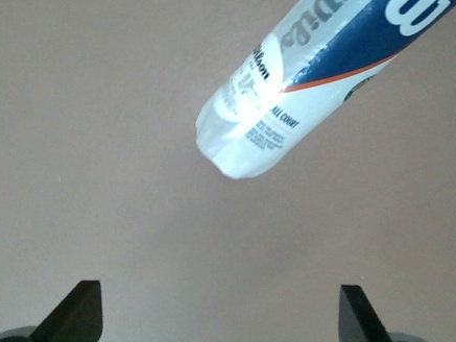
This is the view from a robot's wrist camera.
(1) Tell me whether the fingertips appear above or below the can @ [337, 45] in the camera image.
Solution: Below.
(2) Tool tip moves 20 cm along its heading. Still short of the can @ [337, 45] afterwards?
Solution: No.
